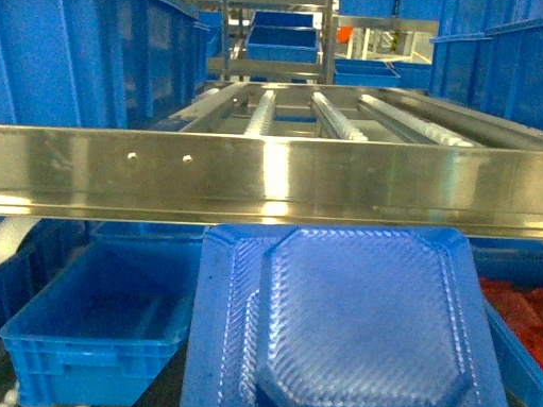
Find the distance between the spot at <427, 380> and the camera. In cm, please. 5.8 cm
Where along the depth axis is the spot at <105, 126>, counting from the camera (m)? 0.460 m
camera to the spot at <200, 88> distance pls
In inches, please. 45.4 in
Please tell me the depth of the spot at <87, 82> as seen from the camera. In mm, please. 442 mm
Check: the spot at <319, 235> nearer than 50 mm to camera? no
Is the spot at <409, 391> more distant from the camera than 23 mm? yes
